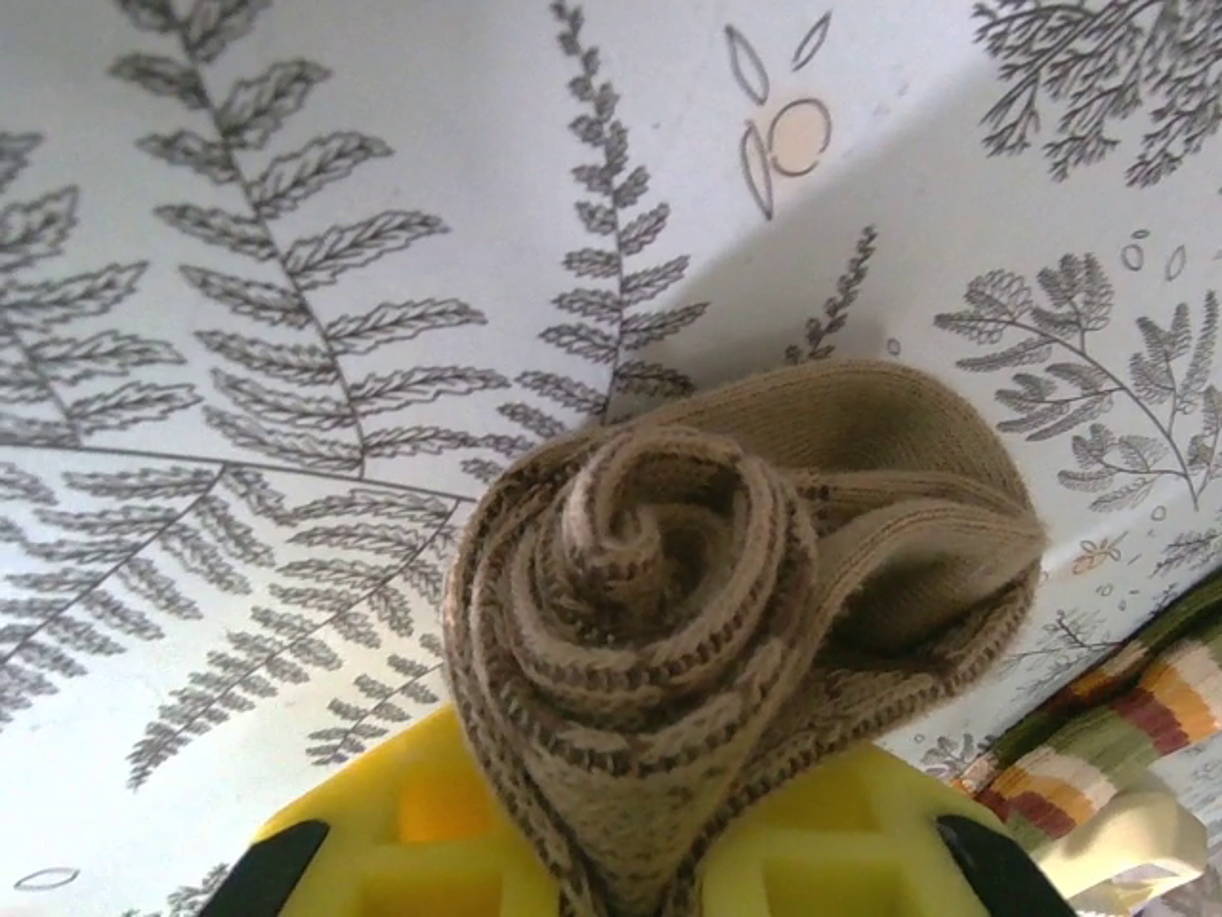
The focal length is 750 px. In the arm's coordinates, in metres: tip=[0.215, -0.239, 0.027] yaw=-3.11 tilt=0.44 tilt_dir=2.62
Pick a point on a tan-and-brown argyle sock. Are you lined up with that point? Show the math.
Tan-and-brown argyle sock: at (709, 591)
Where the gripper would land: (582, 624)
Offset right in the picture ~ 0.005 m
Offset up in the picture ~ 0.033 m
Picture right, in the arm's axes = (cos(yaw), sin(yaw)) = (cos(-3.11), sin(-3.11)) = (-1.000, -0.032)
Picture up, in the arm's axes = (-sin(yaw), cos(yaw)) = (0.032, -1.000)
Move = offset right * picture right + offset up * picture up = 0.005 * (-1.000, -0.032) + 0.033 * (0.032, -1.000) = (-0.004, -0.033) m
Target = tip + move = (0.215, -0.239) + (-0.004, -0.033) = (0.211, -0.272) m
Length of the move = sqrt((-0.004)**2 + (-0.033)**2) = 0.033 m
Lined up (within 0.02 m)? 0.033 >= 0.02, so no
